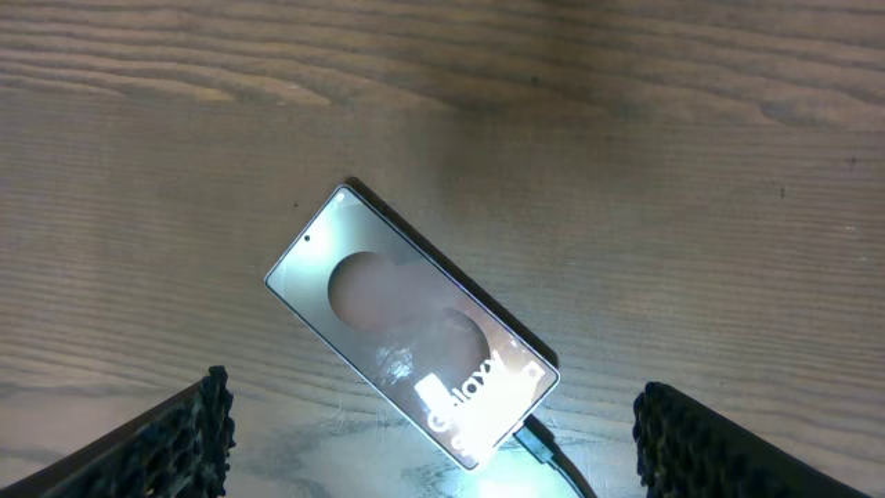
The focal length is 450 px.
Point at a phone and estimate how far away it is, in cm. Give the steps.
Location: (437, 352)
Edge pixels: (305, 230), (521, 422)
Apparent size = √((521 − 305)² + (422 − 230)²) = 289 px
Real size ≈ 16.1 cm
Distance = focal length × real size ÷ apparent size = 450 × 16.1 ÷ 289 = 25.1 cm
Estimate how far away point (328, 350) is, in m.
0.265
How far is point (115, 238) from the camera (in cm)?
27.9
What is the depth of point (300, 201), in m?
0.267
